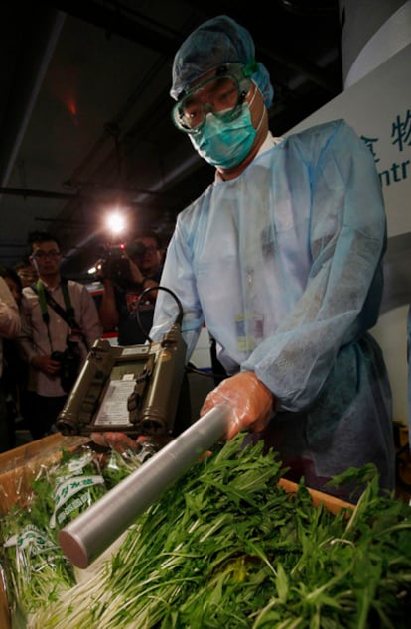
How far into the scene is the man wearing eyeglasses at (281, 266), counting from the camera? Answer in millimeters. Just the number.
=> 902
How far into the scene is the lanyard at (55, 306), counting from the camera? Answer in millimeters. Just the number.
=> 2017
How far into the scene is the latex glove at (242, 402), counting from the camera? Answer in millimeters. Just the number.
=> 670
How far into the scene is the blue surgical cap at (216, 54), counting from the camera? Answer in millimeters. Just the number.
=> 985
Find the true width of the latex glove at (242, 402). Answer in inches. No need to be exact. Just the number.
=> 4
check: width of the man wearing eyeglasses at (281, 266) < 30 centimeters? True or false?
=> False
